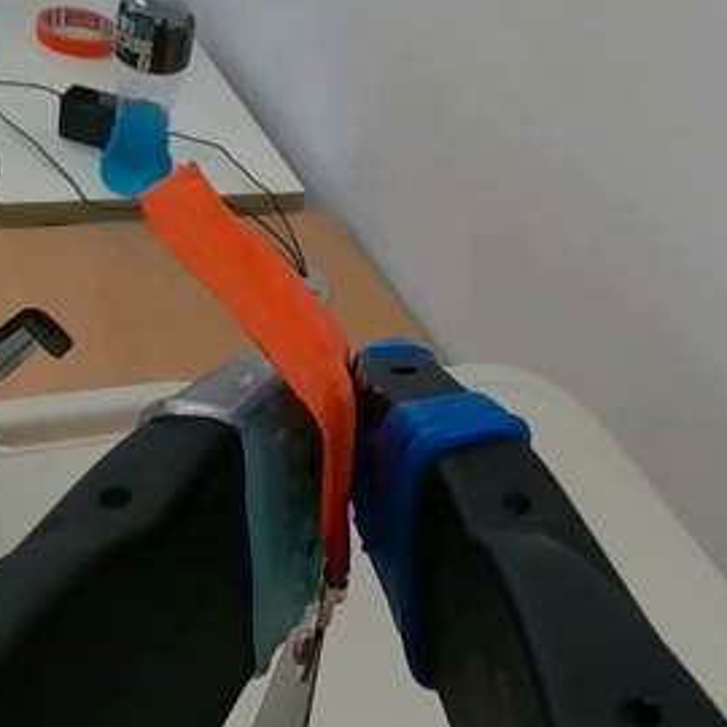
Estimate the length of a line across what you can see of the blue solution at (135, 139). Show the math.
Physical size: about 8.9 cm
Edges: (135, 100), (135, 195)
Size in the image = 195 - 100 = 95 px
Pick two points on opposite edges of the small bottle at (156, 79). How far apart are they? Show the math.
Physical size: about 5.8 cm
Edges: (116, 74), (180, 82)
Size in the image = sqrt((180 - 116)^2 + (82 - 74)^2) = 64 px
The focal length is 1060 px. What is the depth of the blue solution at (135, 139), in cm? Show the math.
Depth = focal length * physical size / size in the image = 1060 * 8.9 / 95 = 99.3 cm
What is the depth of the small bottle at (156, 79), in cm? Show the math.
Depth = focal length * physical size / size in the image = 1060 * 5.8 / 64 = 96.1 cm
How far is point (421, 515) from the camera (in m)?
0.10
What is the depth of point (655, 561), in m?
0.54
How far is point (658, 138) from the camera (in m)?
0.73
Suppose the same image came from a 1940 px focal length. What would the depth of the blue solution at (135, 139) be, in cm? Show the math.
Depth = focal length * physical size / size in the image = 1940 * 8.9 / 95 = 181.7 cm
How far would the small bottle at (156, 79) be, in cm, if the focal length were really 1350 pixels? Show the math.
Depth = focal length * physical size / size in the image = 1350 * 5.8 / 64 = 122.3 cm
